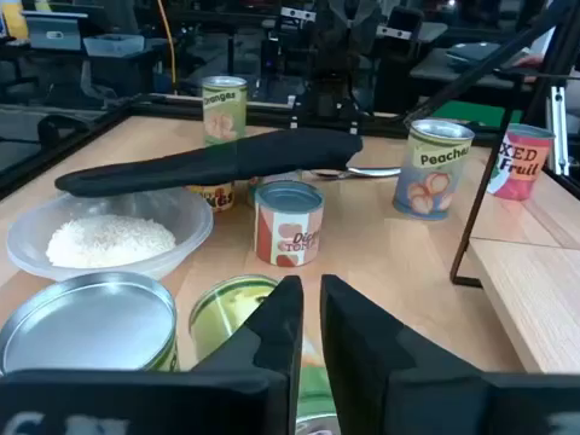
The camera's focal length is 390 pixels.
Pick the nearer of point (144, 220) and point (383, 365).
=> Point (383, 365).
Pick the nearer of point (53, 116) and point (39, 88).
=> Point (53, 116).
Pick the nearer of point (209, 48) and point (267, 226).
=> Point (267, 226).
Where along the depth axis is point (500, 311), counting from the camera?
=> 273 mm.
